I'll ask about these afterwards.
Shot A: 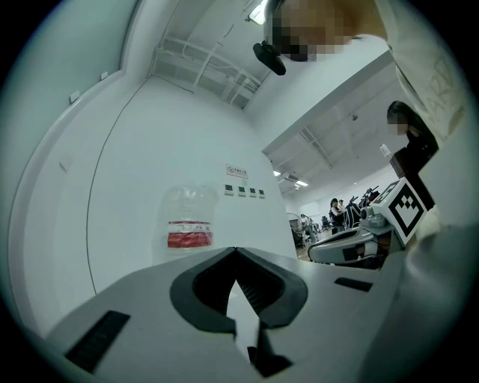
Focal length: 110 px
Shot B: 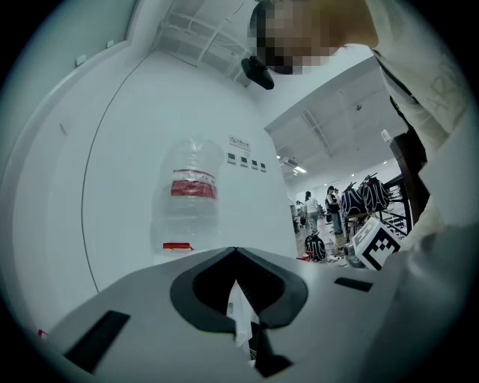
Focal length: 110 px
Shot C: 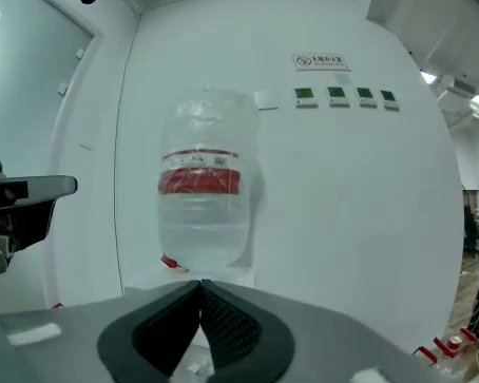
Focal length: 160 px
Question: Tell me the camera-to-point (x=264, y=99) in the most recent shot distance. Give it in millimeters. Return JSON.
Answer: {"estimate_mm": 636}

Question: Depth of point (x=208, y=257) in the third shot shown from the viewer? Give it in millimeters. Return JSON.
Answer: {"estimate_mm": 329}

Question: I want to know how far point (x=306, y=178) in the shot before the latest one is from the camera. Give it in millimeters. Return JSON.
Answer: {"estimate_mm": 5702}

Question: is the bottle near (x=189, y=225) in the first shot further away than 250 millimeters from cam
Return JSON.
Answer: {"estimate": true}

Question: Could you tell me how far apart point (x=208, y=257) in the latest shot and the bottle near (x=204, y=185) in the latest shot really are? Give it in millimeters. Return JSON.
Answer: {"estimate_mm": 162}

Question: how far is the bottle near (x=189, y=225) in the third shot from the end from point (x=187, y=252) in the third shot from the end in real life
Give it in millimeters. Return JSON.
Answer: {"estimate_mm": 105}

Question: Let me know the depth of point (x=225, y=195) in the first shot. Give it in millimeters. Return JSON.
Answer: {"estimate_mm": 928}

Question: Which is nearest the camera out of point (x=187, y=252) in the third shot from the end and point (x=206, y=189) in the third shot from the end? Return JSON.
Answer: {"estimate": "point (x=187, y=252) in the third shot from the end"}

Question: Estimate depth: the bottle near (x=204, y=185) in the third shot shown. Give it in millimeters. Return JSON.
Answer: {"estimate_mm": 337}

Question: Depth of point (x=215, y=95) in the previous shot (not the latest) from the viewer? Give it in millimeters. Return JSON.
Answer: {"estimate_mm": 1065}

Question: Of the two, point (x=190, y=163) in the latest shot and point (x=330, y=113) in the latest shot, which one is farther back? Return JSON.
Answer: {"estimate": "point (x=330, y=113) in the latest shot"}

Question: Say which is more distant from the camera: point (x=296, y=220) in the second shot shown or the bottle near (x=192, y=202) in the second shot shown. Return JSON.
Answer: {"estimate": "point (x=296, y=220) in the second shot shown"}

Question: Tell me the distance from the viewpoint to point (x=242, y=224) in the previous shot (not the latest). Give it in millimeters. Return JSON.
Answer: {"estimate_mm": 811}

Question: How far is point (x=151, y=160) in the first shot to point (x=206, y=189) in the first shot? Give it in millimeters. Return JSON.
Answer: {"estimate_mm": 505}

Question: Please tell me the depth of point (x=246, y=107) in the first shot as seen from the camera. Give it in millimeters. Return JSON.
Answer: {"estimate_mm": 2106}

